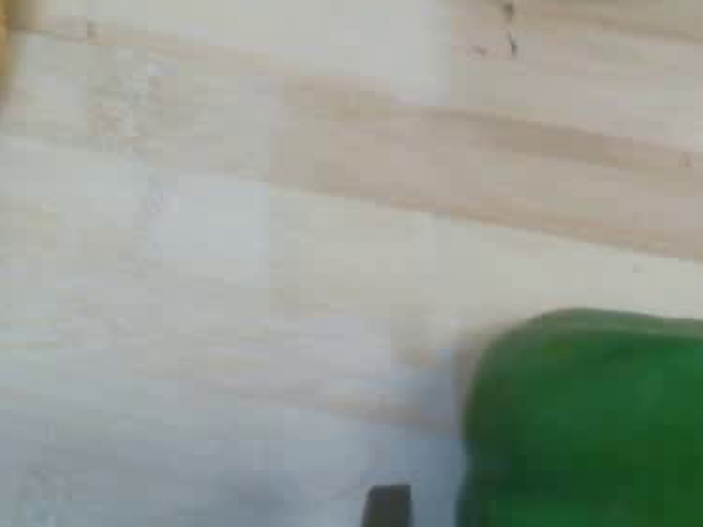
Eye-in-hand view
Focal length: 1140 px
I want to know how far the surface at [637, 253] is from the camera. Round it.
around 0.24 m
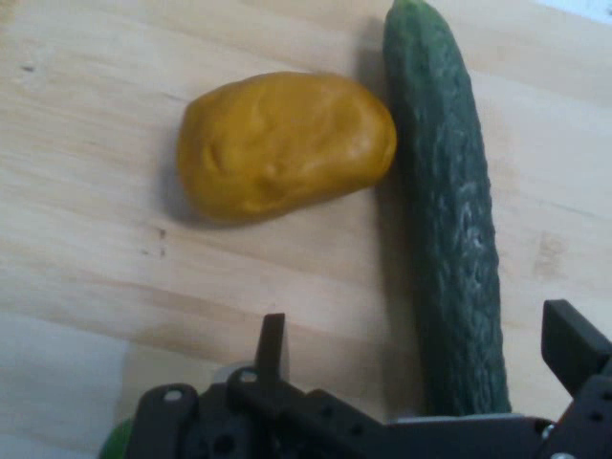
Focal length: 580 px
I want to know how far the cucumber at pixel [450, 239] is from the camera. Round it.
around 0.23 m
